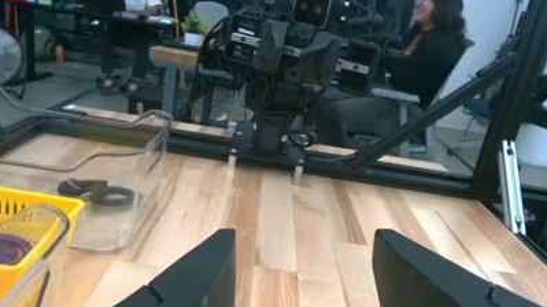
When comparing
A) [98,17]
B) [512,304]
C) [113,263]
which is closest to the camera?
[512,304]

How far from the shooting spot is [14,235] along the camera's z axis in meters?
0.365

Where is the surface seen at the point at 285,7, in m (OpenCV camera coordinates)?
(0.015, -0.179, 0.554)

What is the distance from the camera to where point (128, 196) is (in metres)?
0.520

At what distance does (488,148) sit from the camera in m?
0.716

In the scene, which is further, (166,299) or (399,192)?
(399,192)

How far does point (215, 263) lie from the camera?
0.083 m

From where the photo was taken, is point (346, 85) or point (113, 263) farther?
point (346, 85)

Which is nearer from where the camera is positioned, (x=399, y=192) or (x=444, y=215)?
(x=444, y=215)

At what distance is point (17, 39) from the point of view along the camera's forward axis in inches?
150.31

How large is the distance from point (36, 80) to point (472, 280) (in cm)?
477.2

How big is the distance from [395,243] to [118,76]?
13.625 feet

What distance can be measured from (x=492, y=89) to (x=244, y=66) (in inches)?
16.57

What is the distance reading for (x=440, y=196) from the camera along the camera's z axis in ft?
2.413

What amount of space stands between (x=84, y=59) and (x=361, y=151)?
3.957m

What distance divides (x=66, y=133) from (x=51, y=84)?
12.768 ft

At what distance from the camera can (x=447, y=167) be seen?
879 mm

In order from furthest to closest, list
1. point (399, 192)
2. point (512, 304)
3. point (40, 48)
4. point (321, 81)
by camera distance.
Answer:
point (40, 48)
point (399, 192)
point (321, 81)
point (512, 304)

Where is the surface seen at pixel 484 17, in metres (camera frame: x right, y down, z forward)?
(1.727, -1.113, 3.688)

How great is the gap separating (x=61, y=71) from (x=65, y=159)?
14.092 ft

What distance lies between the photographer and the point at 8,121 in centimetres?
64.8

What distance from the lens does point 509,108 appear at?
686 millimetres

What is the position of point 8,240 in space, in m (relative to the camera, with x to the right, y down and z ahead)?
(-0.215, 0.071, 0.352)
